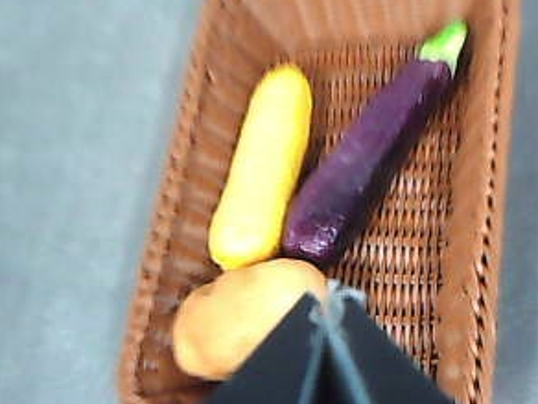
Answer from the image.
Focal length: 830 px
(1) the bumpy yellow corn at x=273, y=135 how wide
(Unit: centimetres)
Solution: 3.8 cm
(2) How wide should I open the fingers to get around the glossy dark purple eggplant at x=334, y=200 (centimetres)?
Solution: 3.5 cm
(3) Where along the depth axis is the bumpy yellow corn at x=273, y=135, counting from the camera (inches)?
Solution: 18.7 in
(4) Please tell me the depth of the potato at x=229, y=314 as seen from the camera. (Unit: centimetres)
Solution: 42.0 cm
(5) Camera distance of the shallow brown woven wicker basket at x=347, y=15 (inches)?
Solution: 20.8 in
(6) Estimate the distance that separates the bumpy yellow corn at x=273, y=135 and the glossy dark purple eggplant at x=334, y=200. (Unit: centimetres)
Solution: 5.5 cm
